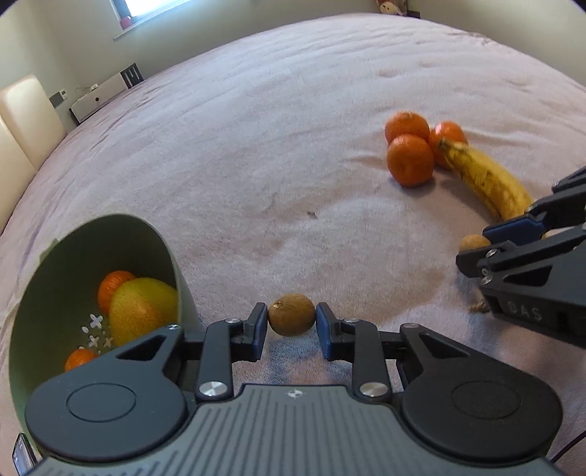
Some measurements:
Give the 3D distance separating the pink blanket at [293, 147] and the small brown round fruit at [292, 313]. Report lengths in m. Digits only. 0.222
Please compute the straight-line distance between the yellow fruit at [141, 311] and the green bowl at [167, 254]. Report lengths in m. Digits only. 0.041
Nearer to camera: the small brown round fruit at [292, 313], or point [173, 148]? small brown round fruit at [292, 313]
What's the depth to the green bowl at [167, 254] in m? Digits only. 0.156
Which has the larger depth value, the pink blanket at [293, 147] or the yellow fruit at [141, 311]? pink blanket
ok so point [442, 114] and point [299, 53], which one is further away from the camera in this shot point [299, 53]
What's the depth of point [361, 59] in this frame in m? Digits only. 0.472
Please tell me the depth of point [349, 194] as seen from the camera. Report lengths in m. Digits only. 0.240
